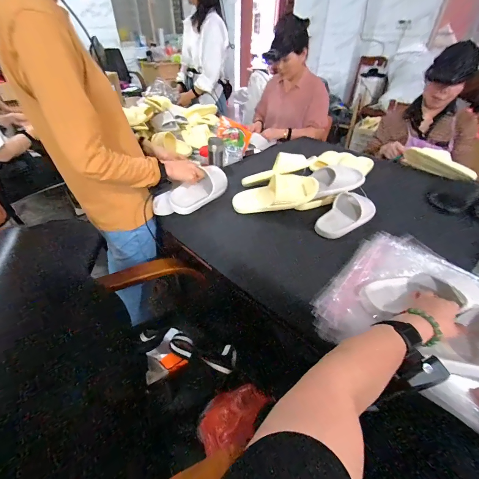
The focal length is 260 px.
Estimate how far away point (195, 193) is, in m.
0.819
